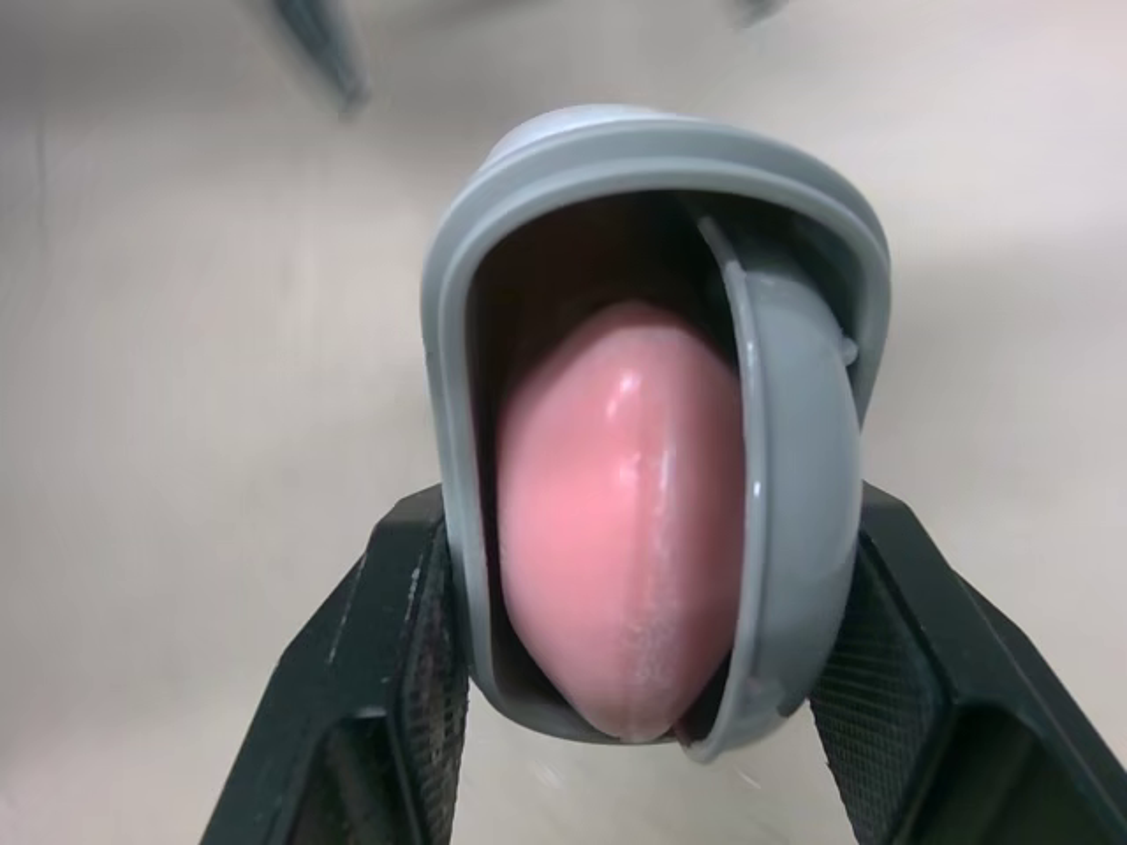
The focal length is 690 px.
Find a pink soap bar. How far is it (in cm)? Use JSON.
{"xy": [620, 439], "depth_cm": 5.8}
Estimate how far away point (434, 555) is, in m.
0.067
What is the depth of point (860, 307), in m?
0.065
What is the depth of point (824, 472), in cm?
5.7
